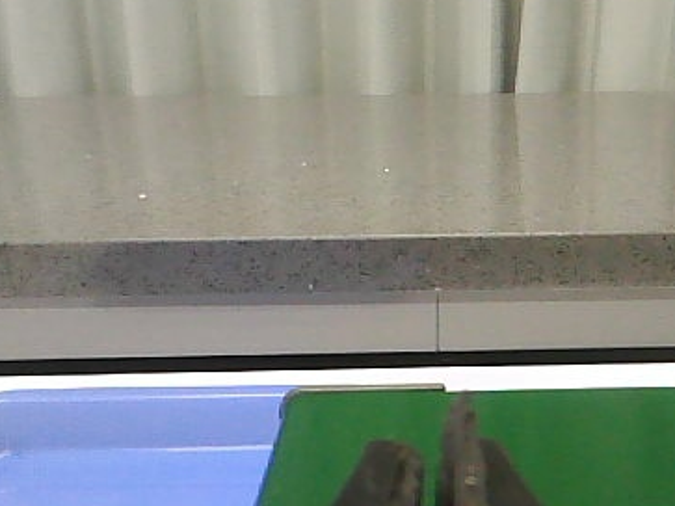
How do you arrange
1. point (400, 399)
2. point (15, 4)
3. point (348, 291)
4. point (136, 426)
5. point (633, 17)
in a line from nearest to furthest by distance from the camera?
point (400, 399)
point (136, 426)
point (348, 291)
point (633, 17)
point (15, 4)

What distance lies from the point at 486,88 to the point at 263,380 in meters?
0.643

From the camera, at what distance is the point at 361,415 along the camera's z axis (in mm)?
421

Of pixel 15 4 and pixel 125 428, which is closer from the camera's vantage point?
pixel 125 428

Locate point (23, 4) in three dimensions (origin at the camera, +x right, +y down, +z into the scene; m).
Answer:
(-0.376, -0.299, 1.173)

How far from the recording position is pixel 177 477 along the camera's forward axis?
502 millimetres

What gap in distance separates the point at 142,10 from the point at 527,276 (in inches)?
29.13

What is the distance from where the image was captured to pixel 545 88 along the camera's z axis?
1.143 metres

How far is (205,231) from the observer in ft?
2.050

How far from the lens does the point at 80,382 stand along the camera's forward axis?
63.3 centimetres

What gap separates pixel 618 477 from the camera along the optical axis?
35.9 centimetres

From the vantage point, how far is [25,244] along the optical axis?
621 millimetres

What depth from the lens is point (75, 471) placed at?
51.7cm

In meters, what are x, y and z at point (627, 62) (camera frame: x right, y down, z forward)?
(0.362, -0.239, 1.121)

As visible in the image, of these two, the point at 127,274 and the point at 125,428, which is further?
the point at 127,274

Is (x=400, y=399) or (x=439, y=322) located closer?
(x=400, y=399)

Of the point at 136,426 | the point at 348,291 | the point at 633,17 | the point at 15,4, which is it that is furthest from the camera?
the point at 15,4

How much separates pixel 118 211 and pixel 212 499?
0.278m

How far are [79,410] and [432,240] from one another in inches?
9.25

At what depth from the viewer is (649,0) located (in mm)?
1093

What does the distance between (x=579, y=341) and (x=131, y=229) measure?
313 mm

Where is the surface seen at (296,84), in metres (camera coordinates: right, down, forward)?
(-0.051, -0.214, 1.186)

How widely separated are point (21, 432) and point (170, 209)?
8.16 inches
